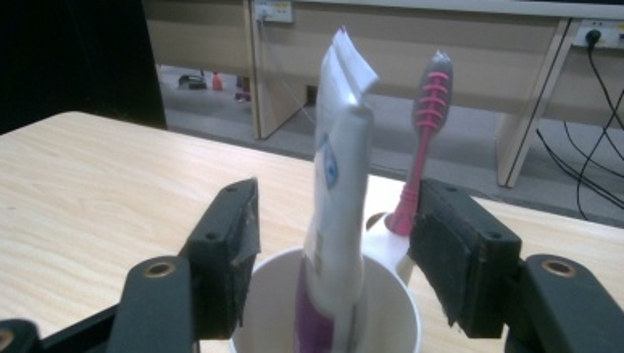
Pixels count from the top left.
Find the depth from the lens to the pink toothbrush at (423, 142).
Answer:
About 13.8 cm
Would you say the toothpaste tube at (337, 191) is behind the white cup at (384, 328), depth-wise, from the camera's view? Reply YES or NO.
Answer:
NO
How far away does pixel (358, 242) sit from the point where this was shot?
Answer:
About 9.1 cm
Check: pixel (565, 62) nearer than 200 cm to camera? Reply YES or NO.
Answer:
YES
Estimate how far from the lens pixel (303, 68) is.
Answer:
About 159.0 cm
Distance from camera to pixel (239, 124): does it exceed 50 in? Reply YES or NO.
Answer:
YES
